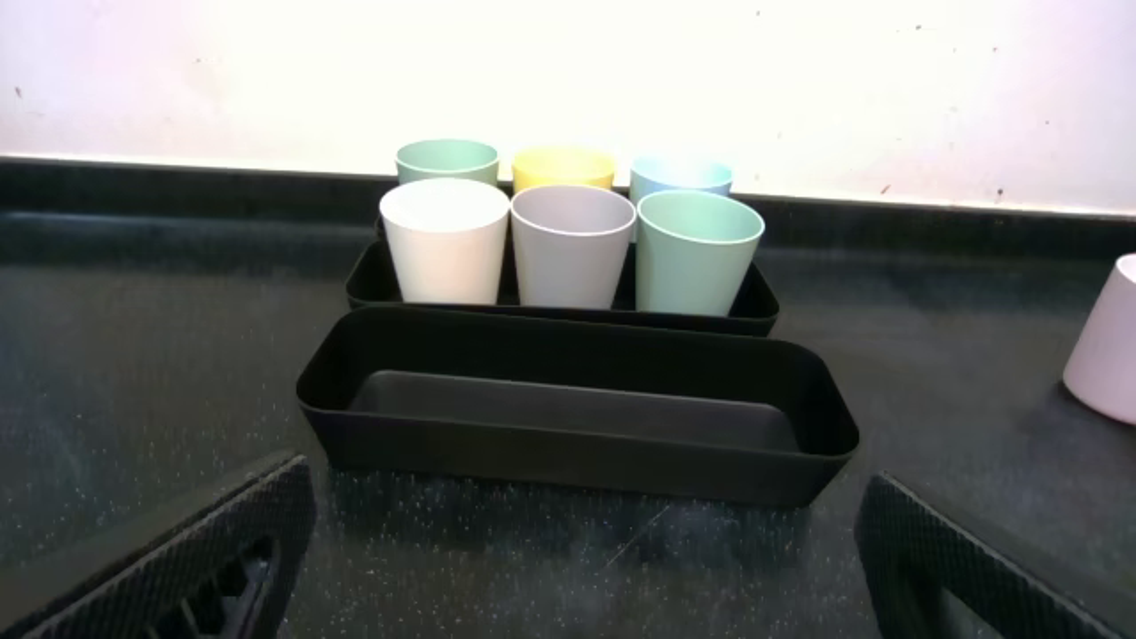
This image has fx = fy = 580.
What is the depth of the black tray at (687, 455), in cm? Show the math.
Actual span: about 26.0 cm
Edges: (299, 380), (856, 428)
Span in the image = sqrt((856 - 299)^2 + (428 - 380)^2) = 559 px
Distance from the camera = focal length * actual span / span in the image = 580 * 26.0 / 559 = 27.0 cm
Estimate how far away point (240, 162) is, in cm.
47.9
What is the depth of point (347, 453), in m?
0.271
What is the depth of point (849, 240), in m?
0.492
